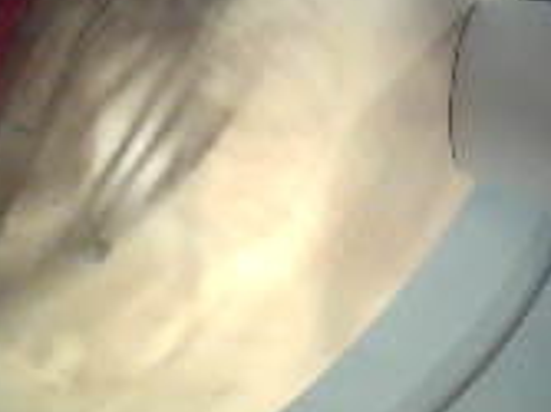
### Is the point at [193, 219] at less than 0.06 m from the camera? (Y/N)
N

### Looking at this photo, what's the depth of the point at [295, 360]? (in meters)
0.201 m

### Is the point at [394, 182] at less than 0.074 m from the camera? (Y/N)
N

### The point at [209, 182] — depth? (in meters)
0.099 m

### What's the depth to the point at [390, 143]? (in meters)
0.137 m

